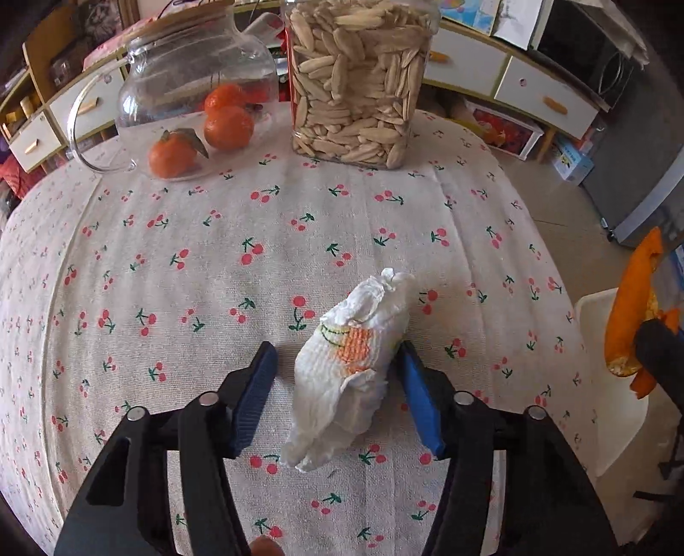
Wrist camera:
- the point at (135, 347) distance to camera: 4.5 inches
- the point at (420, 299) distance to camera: 5.3 inches
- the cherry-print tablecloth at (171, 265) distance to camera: 5.3 inches
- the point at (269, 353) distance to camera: 4.2 inches
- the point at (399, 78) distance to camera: 4.6 inches
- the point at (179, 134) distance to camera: 5.6 inches
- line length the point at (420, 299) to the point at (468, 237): 2.4 inches
